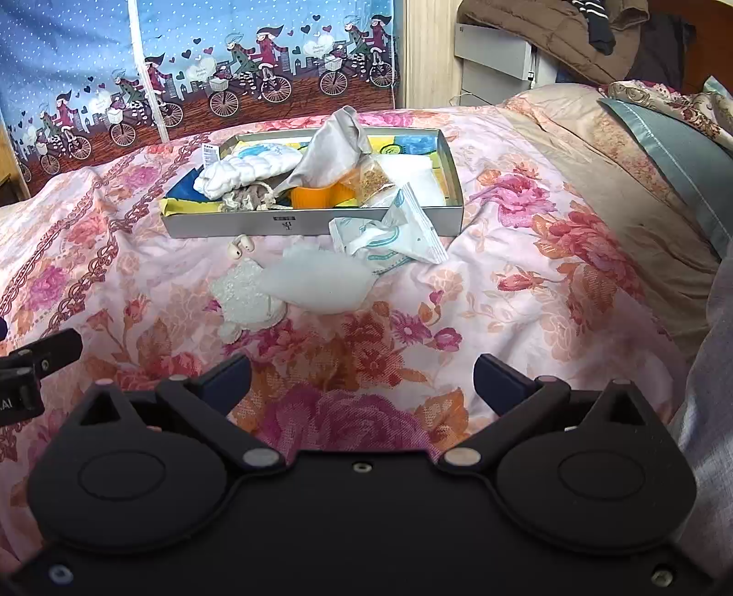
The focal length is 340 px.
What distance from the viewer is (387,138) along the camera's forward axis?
49.5cm

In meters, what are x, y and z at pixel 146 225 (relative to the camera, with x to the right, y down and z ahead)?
(-0.286, -0.075, 0.377)

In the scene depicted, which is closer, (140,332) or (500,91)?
(140,332)

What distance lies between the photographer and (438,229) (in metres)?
0.328

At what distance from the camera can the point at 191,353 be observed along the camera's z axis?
24.7 cm

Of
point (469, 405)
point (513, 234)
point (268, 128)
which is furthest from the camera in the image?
point (268, 128)

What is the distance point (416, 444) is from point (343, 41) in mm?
1074

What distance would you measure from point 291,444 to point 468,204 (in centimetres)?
30.8

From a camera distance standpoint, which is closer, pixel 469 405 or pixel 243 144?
pixel 469 405

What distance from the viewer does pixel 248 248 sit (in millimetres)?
333

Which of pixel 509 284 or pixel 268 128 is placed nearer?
pixel 509 284

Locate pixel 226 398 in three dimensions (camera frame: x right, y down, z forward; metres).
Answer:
(-0.046, 0.039, 0.103)

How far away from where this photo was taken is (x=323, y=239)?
1.112 ft

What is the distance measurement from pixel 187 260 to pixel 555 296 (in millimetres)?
364

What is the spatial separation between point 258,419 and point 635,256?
0.421 metres

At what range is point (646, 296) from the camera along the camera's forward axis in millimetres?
266

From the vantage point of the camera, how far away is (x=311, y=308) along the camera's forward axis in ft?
0.886

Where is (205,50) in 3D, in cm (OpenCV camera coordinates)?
(-46.2, -67.2, 73.5)

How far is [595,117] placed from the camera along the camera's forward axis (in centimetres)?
52.8

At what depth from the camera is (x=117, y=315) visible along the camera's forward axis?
0.268 meters

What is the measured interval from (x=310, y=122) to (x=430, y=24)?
70.0 centimetres

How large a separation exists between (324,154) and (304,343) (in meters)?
0.205

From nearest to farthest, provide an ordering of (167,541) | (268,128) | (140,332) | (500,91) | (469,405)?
(167,541) → (469,405) → (140,332) → (268,128) → (500,91)
